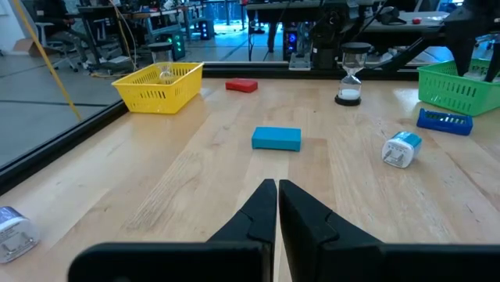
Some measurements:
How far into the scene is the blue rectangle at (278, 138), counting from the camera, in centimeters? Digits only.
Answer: 32
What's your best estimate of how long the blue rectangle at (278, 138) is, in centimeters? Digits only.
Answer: 6
